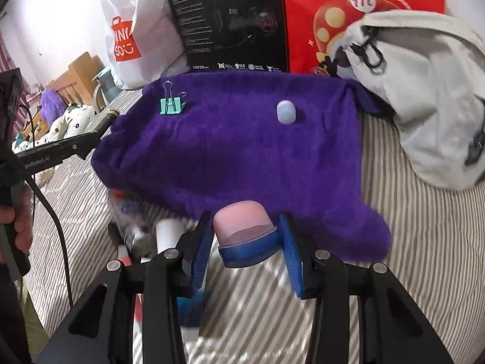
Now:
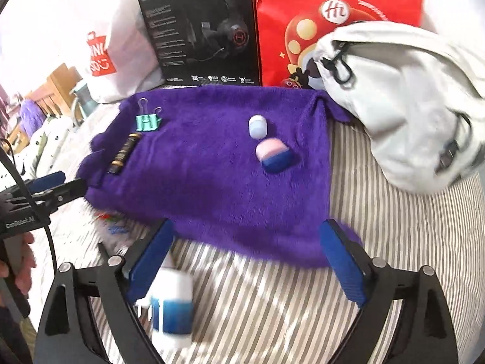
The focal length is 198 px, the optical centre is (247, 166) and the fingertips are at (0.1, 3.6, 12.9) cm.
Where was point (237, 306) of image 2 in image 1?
[254, 298]
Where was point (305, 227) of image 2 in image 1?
[335, 212]
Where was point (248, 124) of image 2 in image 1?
[276, 109]
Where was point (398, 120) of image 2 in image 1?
[429, 108]
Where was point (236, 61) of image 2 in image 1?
[263, 50]
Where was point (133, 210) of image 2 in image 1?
[152, 191]
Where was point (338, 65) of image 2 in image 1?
[368, 50]
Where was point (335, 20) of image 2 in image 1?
[362, 9]
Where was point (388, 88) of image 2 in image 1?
[418, 74]
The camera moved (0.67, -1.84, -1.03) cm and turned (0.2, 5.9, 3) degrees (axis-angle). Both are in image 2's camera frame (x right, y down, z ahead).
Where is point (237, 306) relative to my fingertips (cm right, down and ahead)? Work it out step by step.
Match in image 1: (254, 298)
Lens distortion: too large to triangulate
Depth ≈ 14.7 cm
Right of the camera ≈ -0.9 cm
Down from the camera ≈ 12.8 cm
From the fingertips = (right, down, depth) - fingertips = (-0.9, 12.8, 14.7) - (0.1, 3.6, 12.9) = (-1.0, 9.2, 1.8) cm
Would closing now pinch that exact spot? no
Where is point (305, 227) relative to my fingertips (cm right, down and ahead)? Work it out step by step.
Match in image 1: (335, 212)
Lens distortion: small
Corrected for the turn = (335, 212) rotated by (-0.2, -5.9, -3) degrees = (314, 207)
Parallax in y = 207 - 227 = -20 px
Pixels from centre = 207 - 166 = 41 px
Depth = (focal length · move down - pixels from centre · move ahead) / parallax = (198 · (-1.84) - 41 · (-1.03)) / (-20) = (-364.32 - (-42.23)) / (-20) = -322.09 / (-20) = 16.1 cm
Right of the camera ≈ 5.0 cm
Down from the camera ≈ 5.2 cm
From the fingertips = (right, down, depth) - fingertips = (5.0, 5.2, 16.1) - (0.1, 3.6, 12.9) = (4.9, 1.6, 3.2) cm
Would closing now pinch that exact spot? no
